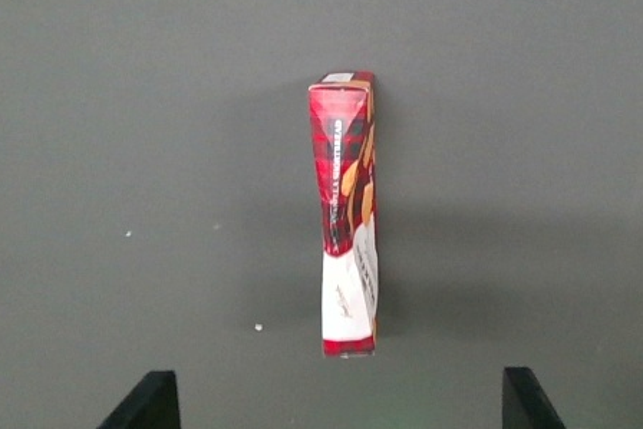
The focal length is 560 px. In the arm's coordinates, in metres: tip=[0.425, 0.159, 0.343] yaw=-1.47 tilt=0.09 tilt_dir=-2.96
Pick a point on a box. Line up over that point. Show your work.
Box: pixel (348, 214)
Going straight down, the gripper lands at: (355, 181)
Error right in the picture ≈ -0.007 m
Error up in the picture ≈ -0.028 m
Picture right, in the arm's axes = (cos(yaw), sin(yaw)) = (cos(-1.47), sin(-1.47)) = (0.101, -0.995)
Picture up, in the arm's axes = (-sin(yaw), cos(yaw)) = (0.995, 0.101)
Move = error right × picture right + error up × picture up = -0.007 × (0.101, -0.995) + (-0.028) × (0.995, 0.101) = (-0.029, 0.004) m
Goal = tip + move = (0.425, 0.159) + (-0.029, 0.004) = (0.396, 0.163) m
Distance to move = √((-0.029)² + 0.004²) = 0.029 m
Lined up before moving (within 0.02 m)? 0.029 ≥ 0.02, so no
